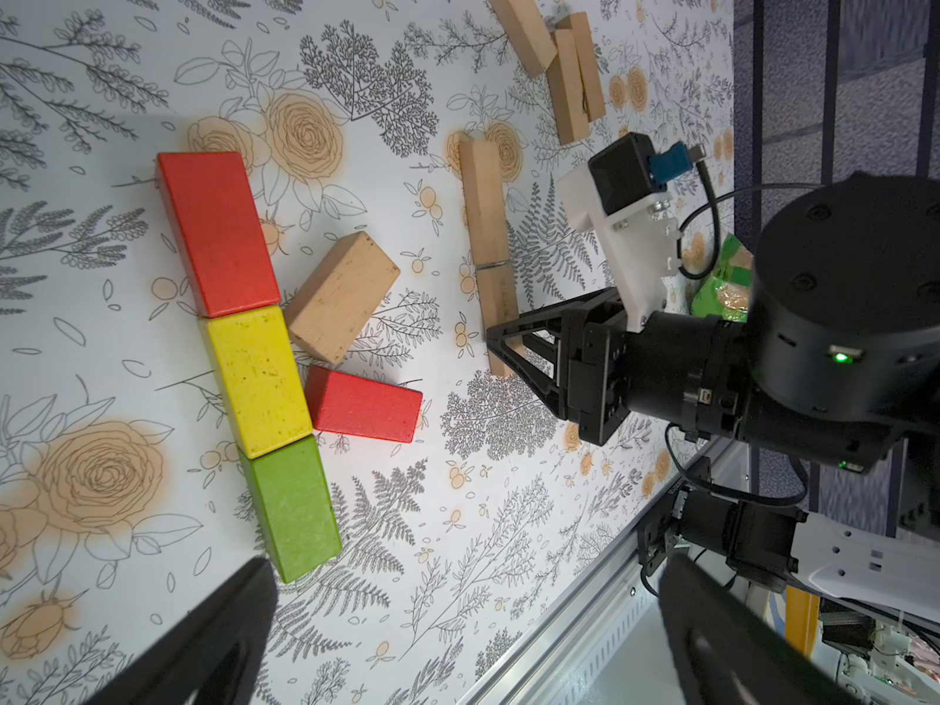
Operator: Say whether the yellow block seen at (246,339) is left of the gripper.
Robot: yes
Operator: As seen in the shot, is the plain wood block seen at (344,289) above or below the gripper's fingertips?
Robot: The plain wood block seen at (344,289) appears above the gripper's fingertips in the shot.
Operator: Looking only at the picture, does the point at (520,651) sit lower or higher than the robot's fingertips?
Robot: In the picture, the point at (520,651) appears lower than the robot's fingertips.
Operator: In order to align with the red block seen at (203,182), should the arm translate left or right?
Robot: For the red block seen at (203,182), it's left.
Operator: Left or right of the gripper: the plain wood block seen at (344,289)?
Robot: Left, I think.
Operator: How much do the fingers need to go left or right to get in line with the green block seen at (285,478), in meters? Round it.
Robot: Just about 0.08 m left.
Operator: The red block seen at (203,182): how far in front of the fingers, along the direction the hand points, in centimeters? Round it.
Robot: It's 10 cm.
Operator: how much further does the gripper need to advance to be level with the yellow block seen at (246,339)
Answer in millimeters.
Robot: Something like 90 mm.
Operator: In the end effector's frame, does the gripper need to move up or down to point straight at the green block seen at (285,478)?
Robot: The gripper should go down.
